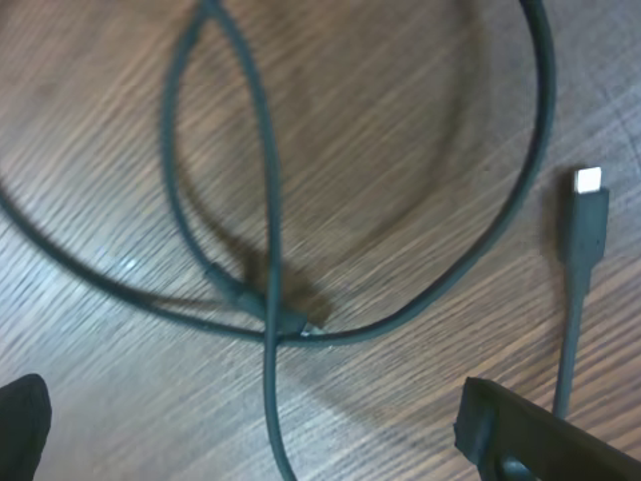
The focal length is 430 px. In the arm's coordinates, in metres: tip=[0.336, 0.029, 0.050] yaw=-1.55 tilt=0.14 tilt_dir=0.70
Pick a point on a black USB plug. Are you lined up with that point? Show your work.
Black USB plug: at (586, 209)
Where the gripper would land: (276, 286)
Offset right in the picture ≈ 0.094 m
Offset up in the picture ≈ 0.032 m
Picture right, in the arm's axes = (cos(yaw), sin(yaw)) = (cos(-1.55), sin(-1.55)) = (0.021, -1.000)
Picture up, in the arm's axes = (-sin(yaw), cos(yaw)) = (1.000, 0.021)
Move = offset right * picture right + offset up * picture up = 0.094 * (0.021, -1.000) + 0.032 * (1.000, 0.021) = (0.034, -0.093) m
Goal = tip + move = (0.336, 0.029) + (0.034, -0.093) = (0.370, -0.064) m
Length of the move = sqrt(0.034^2 + (-0.093)^2) = 0.099 m
Lined up (within 0.02 m)? 0.099 >= 0.02, so no
